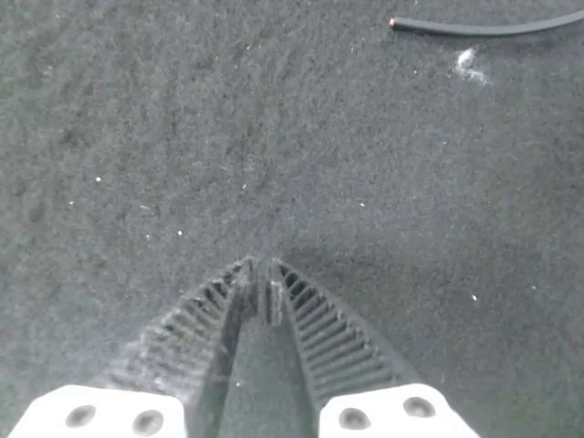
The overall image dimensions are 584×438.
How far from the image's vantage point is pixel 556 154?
138 mm

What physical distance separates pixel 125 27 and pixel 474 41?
11.8 cm

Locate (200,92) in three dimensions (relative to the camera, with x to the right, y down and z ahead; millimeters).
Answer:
(-30, -41, 141)

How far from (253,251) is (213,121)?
0.046 metres

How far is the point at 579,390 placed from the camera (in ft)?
0.438

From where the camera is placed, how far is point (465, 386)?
0.134 m

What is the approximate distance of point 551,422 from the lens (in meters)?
0.133

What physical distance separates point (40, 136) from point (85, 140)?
0.051ft

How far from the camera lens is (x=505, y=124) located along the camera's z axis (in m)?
0.138

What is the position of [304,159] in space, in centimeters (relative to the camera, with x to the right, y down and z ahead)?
(0.6, -1.8, 13.9)

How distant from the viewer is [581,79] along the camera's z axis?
0.138m

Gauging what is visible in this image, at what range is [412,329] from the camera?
136 mm

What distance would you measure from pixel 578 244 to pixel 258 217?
0.105 m

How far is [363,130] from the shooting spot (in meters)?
0.139

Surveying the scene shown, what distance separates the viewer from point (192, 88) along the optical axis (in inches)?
5.57

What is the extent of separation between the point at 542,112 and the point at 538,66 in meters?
0.016

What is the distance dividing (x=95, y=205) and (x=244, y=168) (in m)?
0.052

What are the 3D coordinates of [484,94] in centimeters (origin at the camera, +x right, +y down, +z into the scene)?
(6.6, -3.9, 13.9)
